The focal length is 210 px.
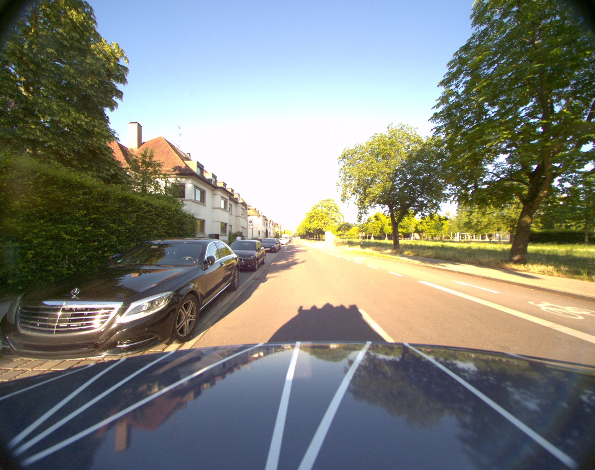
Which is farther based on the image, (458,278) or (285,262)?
(285,262)

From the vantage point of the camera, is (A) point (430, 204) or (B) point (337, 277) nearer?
(B) point (337, 277)

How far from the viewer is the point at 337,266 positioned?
11450mm

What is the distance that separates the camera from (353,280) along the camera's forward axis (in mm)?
7811

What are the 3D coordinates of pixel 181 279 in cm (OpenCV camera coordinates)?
(-200, 73, 357)

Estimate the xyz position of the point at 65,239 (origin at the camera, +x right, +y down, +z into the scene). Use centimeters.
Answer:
(-595, 6, 532)

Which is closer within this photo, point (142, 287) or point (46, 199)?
point (142, 287)

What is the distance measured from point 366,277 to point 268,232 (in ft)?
191

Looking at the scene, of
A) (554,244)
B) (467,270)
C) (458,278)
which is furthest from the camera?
(554,244)

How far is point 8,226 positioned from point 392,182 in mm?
18471

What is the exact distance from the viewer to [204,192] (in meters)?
21.4

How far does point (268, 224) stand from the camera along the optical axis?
66958 millimetres

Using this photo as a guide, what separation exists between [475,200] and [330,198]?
162 feet

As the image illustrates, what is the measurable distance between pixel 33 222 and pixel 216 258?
401 cm

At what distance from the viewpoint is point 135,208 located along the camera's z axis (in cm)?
762

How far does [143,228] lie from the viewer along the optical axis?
26.3 ft

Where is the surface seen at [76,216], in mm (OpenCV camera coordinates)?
(-5850, -551, 5491)

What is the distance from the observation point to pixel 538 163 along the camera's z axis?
21.3 ft

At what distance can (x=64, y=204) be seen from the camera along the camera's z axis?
17.0 ft

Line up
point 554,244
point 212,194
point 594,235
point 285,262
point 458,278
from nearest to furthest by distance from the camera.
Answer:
point 458,278
point 285,262
point 212,194
point 554,244
point 594,235

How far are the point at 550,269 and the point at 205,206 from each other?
23.6 m

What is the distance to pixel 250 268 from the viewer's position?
905 cm

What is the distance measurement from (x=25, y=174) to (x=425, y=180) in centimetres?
1894
